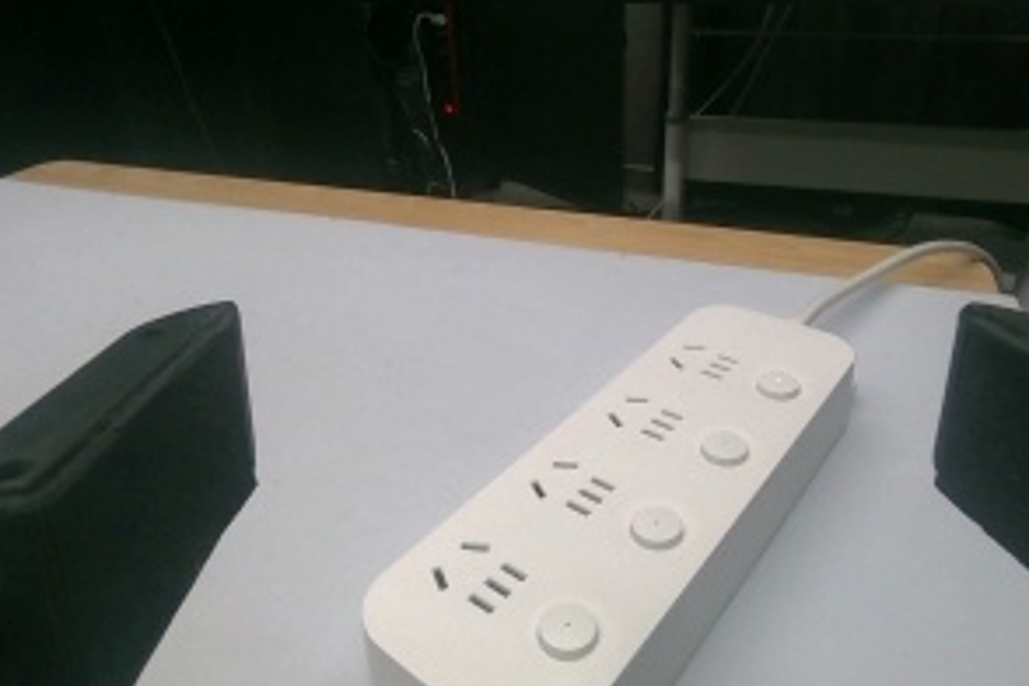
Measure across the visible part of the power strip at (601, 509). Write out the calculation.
Actual size ≈ 7.3 cm
Opposite edges: (543, 440), (705, 633)
Size in the image = √((705 - 543)² + (633 - 440)²) = 252 px
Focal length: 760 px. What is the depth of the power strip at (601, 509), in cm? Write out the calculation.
Distance from the camera = focal length · actual size / size in the image = 760 · 7.3 / 252 = 22.0 cm
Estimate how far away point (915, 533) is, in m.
0.24
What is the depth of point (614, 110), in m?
2.14
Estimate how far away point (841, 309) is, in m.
0.38
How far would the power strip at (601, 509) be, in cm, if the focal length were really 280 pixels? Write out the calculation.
Distance from the camera = focal length · actual size / size in the image = 280 · 7.3 / 252 = 8.1 cm
